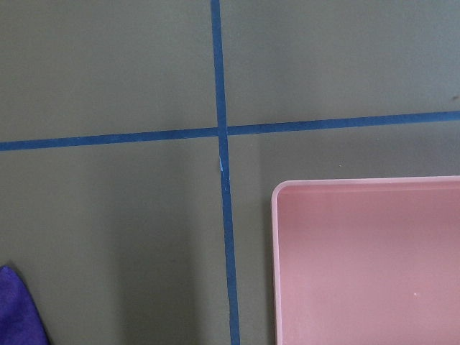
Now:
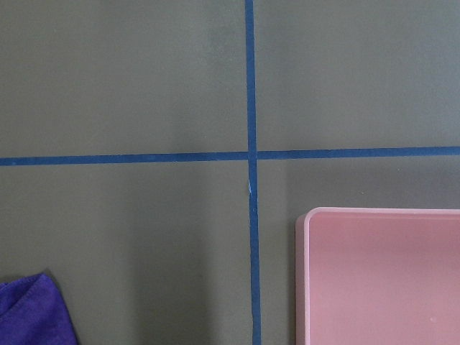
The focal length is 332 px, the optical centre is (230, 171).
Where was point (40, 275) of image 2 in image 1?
[2, 268]
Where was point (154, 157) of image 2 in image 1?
[118, 138]
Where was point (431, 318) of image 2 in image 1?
[415, 293]
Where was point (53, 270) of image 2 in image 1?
[17, 262]
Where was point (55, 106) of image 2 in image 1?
[8, 87]
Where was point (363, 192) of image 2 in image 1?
[341, 165]
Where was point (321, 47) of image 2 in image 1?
[292, 11]
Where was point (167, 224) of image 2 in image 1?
[134, 208]
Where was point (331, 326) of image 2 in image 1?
[311, 306]
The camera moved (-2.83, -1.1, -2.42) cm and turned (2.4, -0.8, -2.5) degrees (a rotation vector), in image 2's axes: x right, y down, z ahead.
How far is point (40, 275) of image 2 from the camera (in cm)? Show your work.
Same point in image 1: (2, 268)
Lens distortion: small
With the camera's turn undone = (2, 268) rotated by (-2.4, 0.8, 2.5) degrees = (2, 272)
Parallax in x = 2 - 40 = -38 px
Pixels from centre = 2 - 230 = -228 px
Depth = (focal length * move right - pixels from centre * move ahead) / parallax = (332 * (-2.83) - (-228) * (-2.42)) / (-38) = (-939.56 - 551.76) / (-38) = -1491.32 / (-38) = 39.2 cm
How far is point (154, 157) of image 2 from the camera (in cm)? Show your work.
Same point in image 1: (118, 138)
Lens distortion: small
With the camera's turn undone = (118, 138) rotated by (-2.4, 0.8, 2.5) degrees = (125, 147)
Parallax in x = 125 - 154 = -29 px
Pixels from centre = 125 - 230 = -105 px
Depth = (focal length * move right - pixels from centre * move ahead) / parallax = (332 * (-2.83) - (-105) * (-2.42)) / (-29) = (-939.56 - 254.1) / (-29) = -1193.66 / (-29) = 41.2 cm
